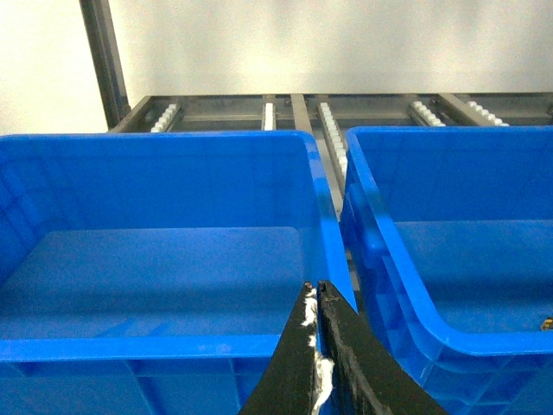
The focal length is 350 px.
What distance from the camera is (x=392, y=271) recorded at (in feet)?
0.890

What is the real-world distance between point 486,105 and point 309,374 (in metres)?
1.280

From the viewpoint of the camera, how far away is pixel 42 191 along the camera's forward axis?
0.498 meters

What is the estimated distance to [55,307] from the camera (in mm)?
435

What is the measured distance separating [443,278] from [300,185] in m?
0.233

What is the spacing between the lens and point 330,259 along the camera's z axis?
10.73 inches

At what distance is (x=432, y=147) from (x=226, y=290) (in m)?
0.336

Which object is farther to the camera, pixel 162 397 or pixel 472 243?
pixel 472 243

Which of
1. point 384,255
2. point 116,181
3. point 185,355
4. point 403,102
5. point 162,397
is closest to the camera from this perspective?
point 185,355

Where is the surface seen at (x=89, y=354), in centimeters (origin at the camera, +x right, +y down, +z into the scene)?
(-11.5, 8.1, 20.3)

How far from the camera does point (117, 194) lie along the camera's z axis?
50.5cm

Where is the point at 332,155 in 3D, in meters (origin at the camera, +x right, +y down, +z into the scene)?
(0.113, -0.146, 0.839)

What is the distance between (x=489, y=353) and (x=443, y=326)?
0.091 feet

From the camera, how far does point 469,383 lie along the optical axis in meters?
0.243

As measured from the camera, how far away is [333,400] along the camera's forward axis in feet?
0.247

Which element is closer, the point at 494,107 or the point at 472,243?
the point at 472,243

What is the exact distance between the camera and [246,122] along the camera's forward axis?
106.6cm

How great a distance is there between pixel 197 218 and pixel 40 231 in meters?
0.237

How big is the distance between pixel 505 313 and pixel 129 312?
464 mm

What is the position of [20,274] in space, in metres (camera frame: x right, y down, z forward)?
(-0.363, 0.080, 0.475)

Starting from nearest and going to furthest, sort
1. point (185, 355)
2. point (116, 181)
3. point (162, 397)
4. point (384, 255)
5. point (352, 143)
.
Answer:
point (185, 355) < point (162, 397) < point (384, 255) < point (352, 143) < point (116, 181)

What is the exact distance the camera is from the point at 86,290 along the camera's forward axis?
0.455 metres

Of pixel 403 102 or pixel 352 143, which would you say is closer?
pixel 352 143
